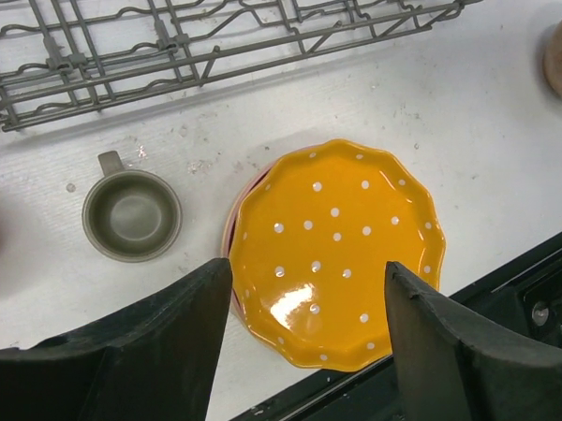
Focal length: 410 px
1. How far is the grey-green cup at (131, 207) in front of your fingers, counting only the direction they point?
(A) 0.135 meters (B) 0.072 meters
A
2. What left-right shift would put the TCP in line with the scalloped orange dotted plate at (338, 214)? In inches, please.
right: 0.7 inches
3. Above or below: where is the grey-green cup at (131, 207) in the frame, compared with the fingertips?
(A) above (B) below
A
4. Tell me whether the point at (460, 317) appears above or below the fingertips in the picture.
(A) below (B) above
A
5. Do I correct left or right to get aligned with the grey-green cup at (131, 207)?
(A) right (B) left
B
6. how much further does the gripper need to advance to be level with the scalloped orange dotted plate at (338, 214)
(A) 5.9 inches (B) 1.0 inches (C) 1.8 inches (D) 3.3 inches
A
